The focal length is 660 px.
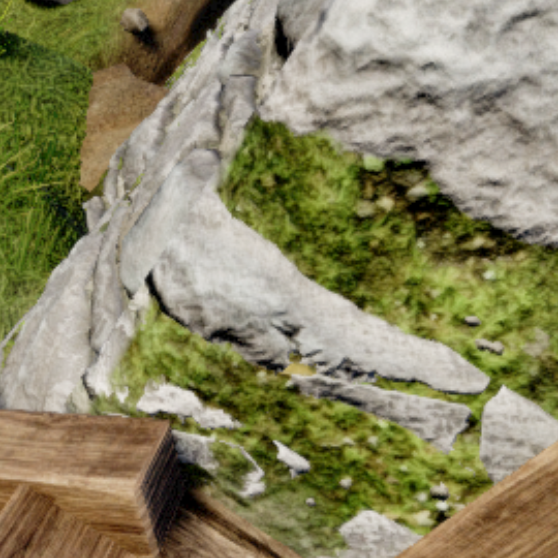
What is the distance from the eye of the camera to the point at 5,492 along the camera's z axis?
52.6 inches

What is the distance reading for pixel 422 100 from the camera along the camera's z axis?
102cm

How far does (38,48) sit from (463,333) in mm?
4379

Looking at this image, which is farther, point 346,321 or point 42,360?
point 42,360

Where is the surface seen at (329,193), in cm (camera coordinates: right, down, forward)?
(8, -15, 113)

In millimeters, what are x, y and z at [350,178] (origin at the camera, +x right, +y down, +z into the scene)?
(116, -172, 1109)

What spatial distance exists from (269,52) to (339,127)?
0.76m

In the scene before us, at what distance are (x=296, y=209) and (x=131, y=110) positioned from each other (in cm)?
361

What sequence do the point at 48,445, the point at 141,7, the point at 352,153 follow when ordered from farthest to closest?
the point at 141,7 → the point at 48,445 → the point at 352,153

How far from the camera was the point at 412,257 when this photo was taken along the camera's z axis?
1.16 m

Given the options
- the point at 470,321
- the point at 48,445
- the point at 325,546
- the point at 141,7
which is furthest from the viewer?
the point at 141,7

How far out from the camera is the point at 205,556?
147cm

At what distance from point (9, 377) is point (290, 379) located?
1.31 meters

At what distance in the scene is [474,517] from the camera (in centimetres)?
143

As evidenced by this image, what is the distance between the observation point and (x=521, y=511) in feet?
4.57

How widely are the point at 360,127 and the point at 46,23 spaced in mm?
5218

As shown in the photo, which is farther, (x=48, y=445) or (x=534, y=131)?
(x=48, y=445)

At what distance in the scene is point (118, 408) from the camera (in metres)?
1.53

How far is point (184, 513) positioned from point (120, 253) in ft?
2.52

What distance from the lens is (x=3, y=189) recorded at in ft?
11.0

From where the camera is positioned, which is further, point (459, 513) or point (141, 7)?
point (141, 7)

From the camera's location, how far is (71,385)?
188 centimetres

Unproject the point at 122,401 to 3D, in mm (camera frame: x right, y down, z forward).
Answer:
(-361, 275, 1513)
